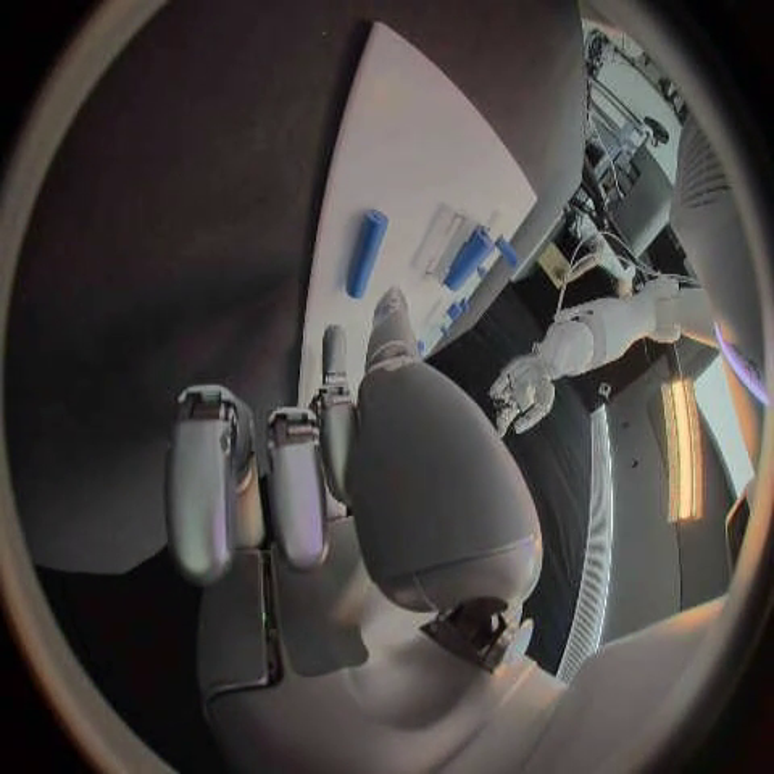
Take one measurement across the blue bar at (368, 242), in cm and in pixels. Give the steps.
Physical size ~ 4.9 cm
Endpoints: (351, 297), (379, 211)
Apparent size = sqrt((379 - 351)**2 + (297 - 211)**2) = 90 px
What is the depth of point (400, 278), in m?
0.196
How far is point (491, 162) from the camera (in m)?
0.139
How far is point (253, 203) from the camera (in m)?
0.071
